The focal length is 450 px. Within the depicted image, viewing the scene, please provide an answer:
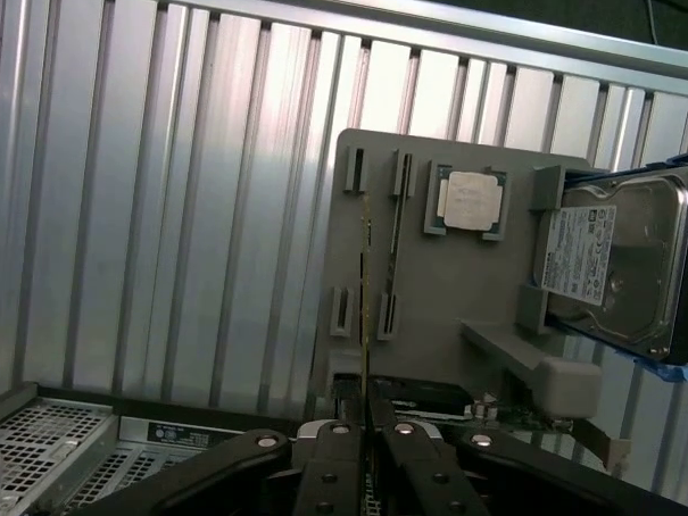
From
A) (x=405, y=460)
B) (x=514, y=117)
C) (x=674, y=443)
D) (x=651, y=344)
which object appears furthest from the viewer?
(x=674, y=443)

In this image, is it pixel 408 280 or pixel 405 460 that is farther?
pixel 408 280

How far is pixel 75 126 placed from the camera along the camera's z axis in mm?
342

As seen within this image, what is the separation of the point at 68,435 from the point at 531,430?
318 mm

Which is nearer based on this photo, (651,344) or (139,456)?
(651,344)

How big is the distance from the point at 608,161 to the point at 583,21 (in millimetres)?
1062

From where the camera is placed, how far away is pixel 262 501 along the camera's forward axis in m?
0.10

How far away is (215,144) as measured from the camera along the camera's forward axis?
35.1 cm

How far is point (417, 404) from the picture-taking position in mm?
293

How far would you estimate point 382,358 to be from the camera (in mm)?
359

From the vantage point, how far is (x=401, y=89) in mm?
356

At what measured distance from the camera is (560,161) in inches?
14.21

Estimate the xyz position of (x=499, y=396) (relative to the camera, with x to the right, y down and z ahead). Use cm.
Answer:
(12.9, 11.4, 36.9)

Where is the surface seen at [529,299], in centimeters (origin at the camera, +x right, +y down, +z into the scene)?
(14.4, 3.2, 34.9)

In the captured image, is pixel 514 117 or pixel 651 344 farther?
pixel 514 117

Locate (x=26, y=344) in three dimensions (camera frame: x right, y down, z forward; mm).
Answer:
(-252, 69, 350)

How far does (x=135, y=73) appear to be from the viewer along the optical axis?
1.126 ft

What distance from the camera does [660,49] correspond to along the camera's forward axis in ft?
1.20

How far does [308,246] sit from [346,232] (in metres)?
0.03

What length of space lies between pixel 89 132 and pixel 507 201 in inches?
12.99

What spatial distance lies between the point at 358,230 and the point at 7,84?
29.1cm

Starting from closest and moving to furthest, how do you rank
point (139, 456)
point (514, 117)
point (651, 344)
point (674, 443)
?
point (651, 344), point (139, 456), point (514, 117), point (674, 443)

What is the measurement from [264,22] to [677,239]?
0.32m
